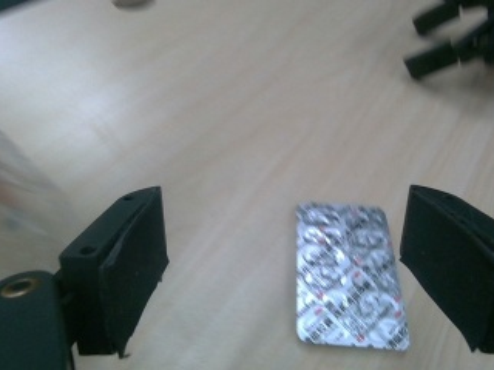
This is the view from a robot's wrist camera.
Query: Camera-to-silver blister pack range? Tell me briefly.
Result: 19.5 centimetres.
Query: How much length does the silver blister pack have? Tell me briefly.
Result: Around 8.6 centimetres, longest side.
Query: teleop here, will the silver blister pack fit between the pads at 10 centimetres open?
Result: Yep.
